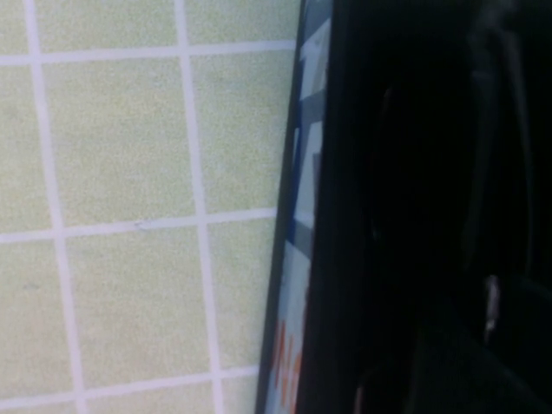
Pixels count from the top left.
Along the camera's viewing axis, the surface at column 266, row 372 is 15.6 cm out.
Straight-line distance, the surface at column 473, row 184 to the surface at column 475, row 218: 0.9 cm.
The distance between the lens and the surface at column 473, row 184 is 14.6 cm.
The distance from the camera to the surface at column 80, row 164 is 14.3 cm.
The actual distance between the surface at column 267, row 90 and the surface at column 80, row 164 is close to 5.5 cm.
